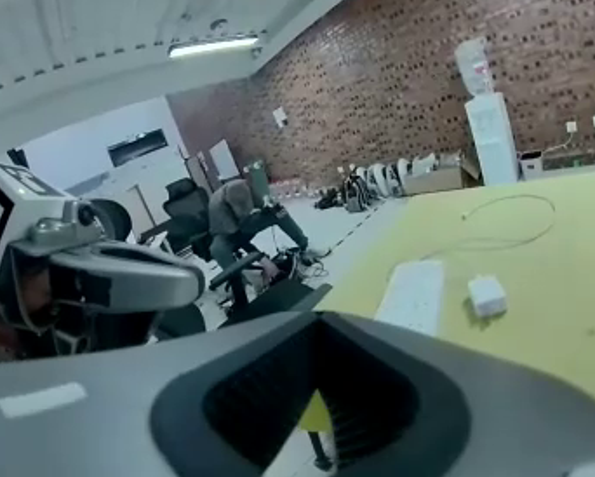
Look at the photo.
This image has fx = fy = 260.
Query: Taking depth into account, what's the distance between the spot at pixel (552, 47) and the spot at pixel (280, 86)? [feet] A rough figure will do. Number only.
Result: 12
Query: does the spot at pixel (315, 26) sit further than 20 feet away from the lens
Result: no
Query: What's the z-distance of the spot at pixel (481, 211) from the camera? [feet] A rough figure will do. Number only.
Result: 2
